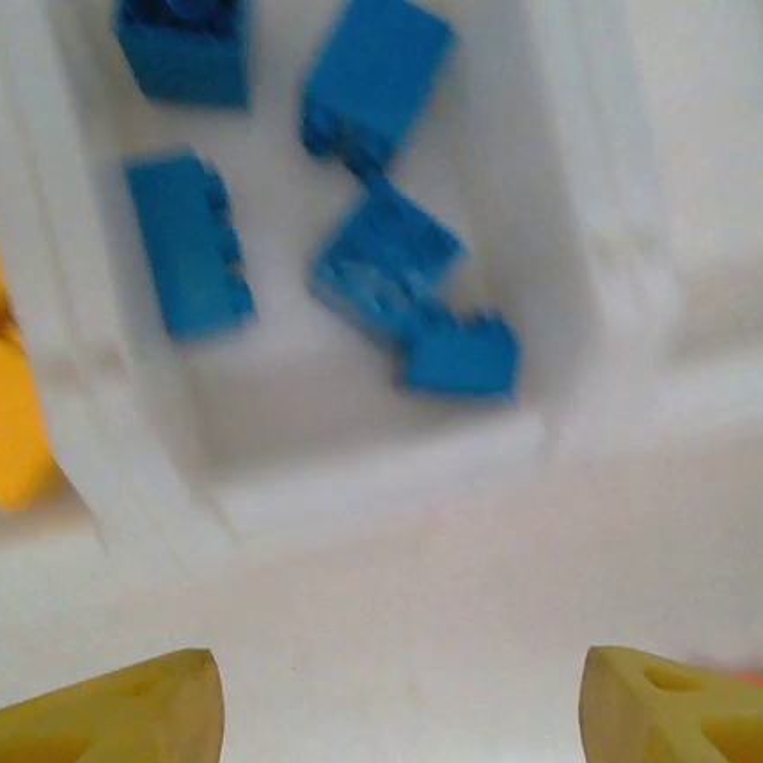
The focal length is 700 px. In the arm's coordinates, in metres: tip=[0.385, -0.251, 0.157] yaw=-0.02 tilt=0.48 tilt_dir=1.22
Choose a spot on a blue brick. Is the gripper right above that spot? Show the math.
Blue brick: at (185, 45)
Going straight down, the gripper lands at: (331, 534)
Offset right in the image: about -0.039 m
Offset up in the image: about 0.132 m
Image right, in the arm's axes = (cos(yaw), sin(yaw)) = (cos(-0.02), sin(-0.02)) = (1.000, -0.020)
Image up, in the arm's axes = (-sin(yaw), cos(yaw)) = (0.020, 1.000)
Move = offset right * image right + offset up * image up = -0.039 * (1.000, -0.020) + 0.132 * (0.020, 1.000) = (-0.036, 0.133) m
Goal = tip + move = (0.385, -0.251) + (-0.036, 0.133) = (0.349, -0.118) m
Length of the move = sqrt((-0.036)^2 + 0.133^2) = 0.138 m
Lined up (within 0.02 m)? 0.138 >= 0.02, so no
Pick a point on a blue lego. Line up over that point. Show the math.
Blue lego: at (371, 80)
Going straight down, the gripper lands at: (331, 534)
Offset right in the image: about 0.010 m
Offset up in the image: about 0.128 m
Image right, in the arm's axes = (cos(yaw), sin(yaw)) = (cos(-0.02), sin(-0.02)) = (1.000, -0.020)
Image up, in the arm's axes = (-sin(yaw), cos(yaw)) = (0.020, 1.000)
Move = offset right * image right + offset up * image up = 0.010 * (1.000, -0.020) + 0.128 * (0.020, 1.000) = (0.013, 0.128) m
Goal = tip + move = (0.385, -0.251) + (0.013, 0.128) = (0.398, -0.123) m
Length of the move = sqrt(0.013^2 + 0.128^2) = 0.129 m
Lined up to begin with (within 0.02 m)? 0.129 >= 0.02, so no
